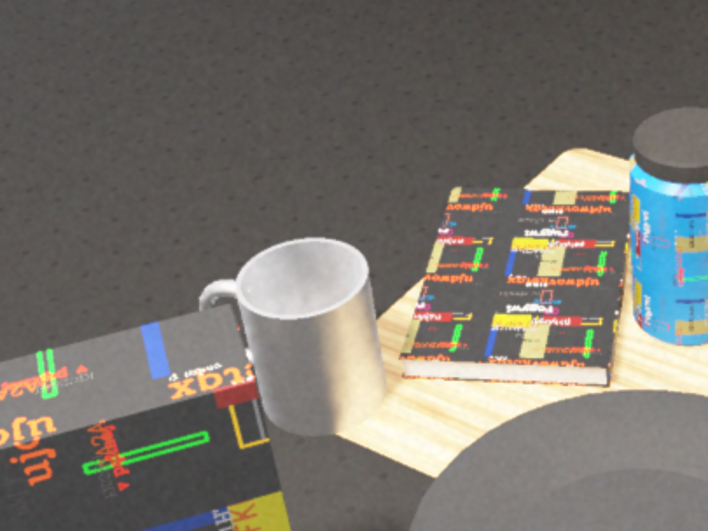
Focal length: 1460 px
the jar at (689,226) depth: 0.854 metres
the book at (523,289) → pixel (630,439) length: 0.154 metres
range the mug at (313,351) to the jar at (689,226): 0.233 metres
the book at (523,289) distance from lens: 0.959 metres
